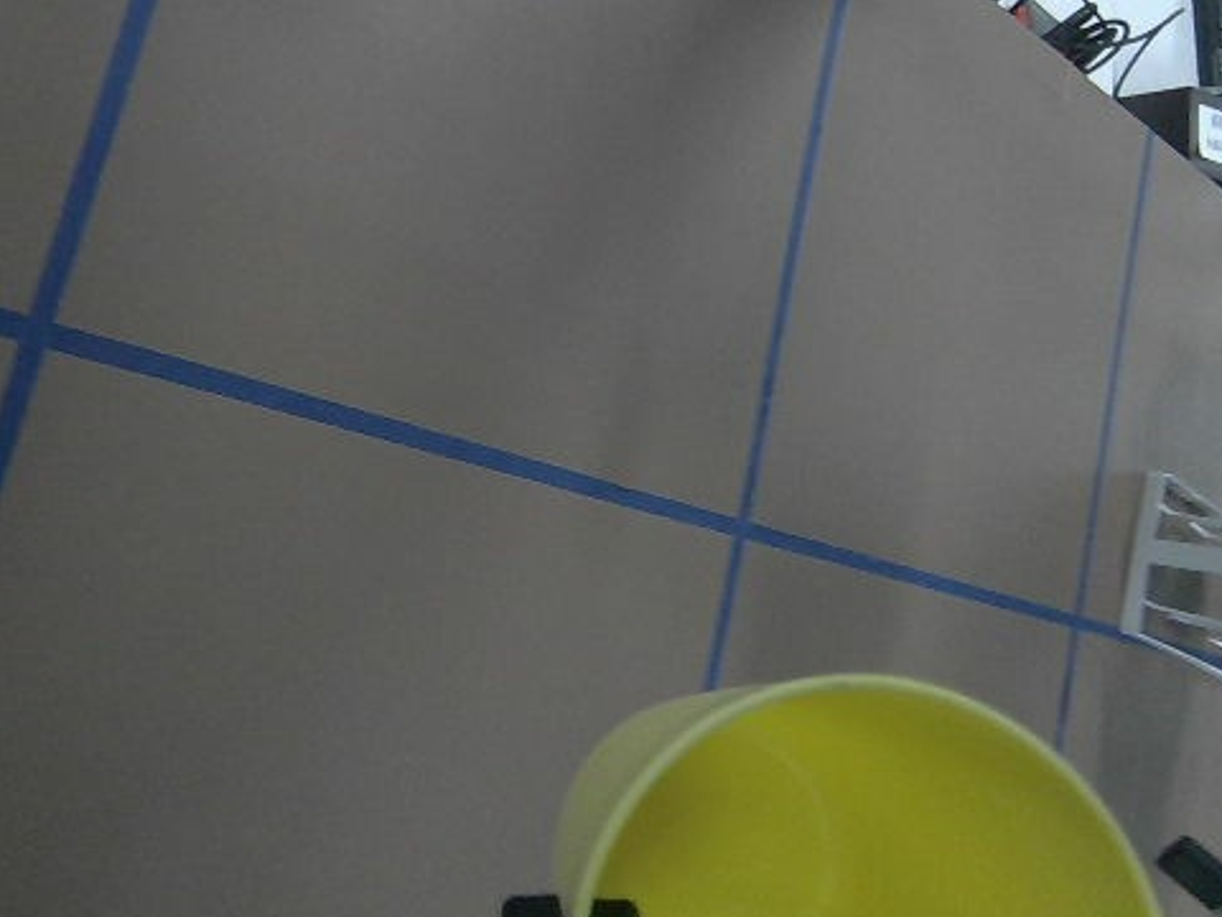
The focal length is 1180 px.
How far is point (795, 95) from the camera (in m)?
0.693
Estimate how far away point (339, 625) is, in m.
0.507
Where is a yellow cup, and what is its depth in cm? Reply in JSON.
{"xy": [828, 806], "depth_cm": 24.1}
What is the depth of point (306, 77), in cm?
50.1
